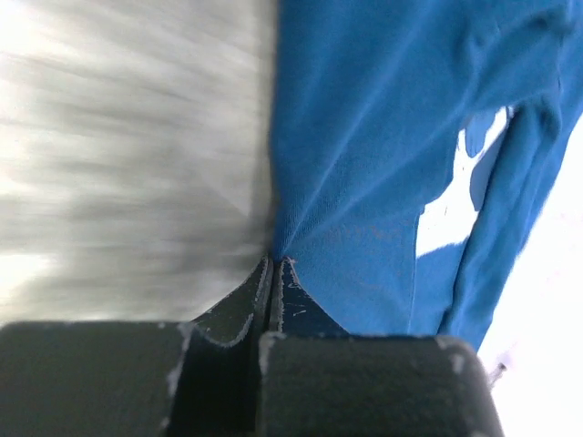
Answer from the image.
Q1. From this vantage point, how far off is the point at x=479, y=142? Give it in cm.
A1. About 20.2 centimetres

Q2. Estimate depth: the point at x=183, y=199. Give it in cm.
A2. About 11.6 centimetres

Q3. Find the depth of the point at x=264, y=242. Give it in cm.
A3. About 14.5 centimetres

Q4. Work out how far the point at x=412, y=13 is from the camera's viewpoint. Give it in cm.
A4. About 12.8 centimetres

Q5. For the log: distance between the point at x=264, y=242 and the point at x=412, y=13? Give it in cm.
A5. About 10.2 centimetres

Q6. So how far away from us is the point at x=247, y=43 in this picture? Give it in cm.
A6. About 10.2 centimetres

